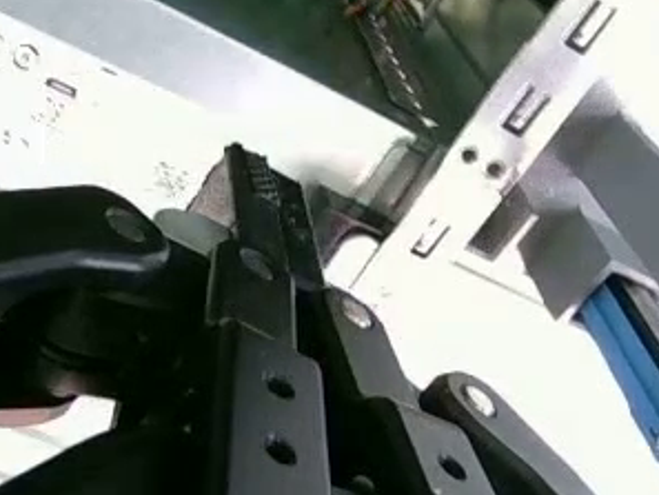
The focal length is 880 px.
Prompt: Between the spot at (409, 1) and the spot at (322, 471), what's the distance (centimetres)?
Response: About 26.5 centimetres.

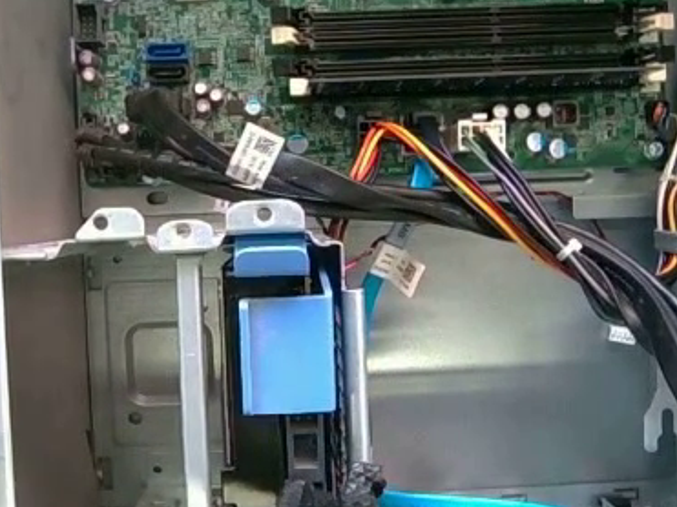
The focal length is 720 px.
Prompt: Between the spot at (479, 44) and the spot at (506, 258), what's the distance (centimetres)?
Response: About 9.4 centimetres.

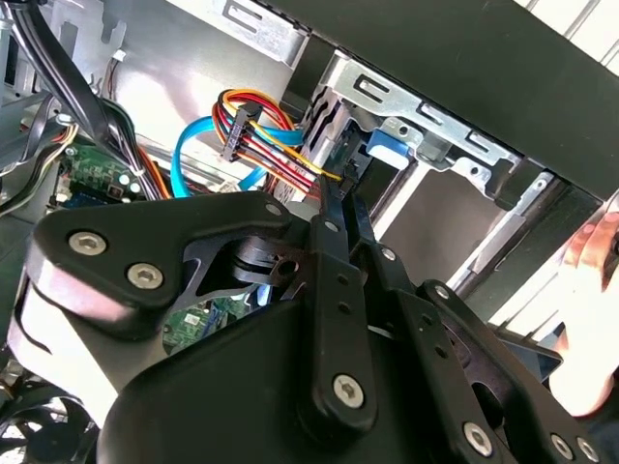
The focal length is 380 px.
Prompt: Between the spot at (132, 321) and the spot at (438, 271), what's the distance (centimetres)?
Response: About 18.0 centimetres.

